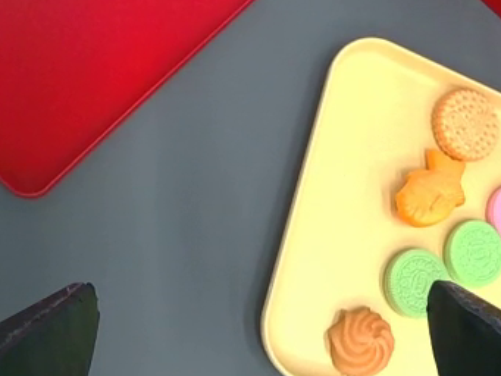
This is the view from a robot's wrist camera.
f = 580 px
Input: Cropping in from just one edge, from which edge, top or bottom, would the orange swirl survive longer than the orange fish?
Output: top
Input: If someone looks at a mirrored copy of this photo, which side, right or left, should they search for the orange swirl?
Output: left
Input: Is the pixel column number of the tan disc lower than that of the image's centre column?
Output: no
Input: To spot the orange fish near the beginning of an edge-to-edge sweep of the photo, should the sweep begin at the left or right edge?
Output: right
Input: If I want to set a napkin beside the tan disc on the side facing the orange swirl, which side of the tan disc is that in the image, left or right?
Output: left
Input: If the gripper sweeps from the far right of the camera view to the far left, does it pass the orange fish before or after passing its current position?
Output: before
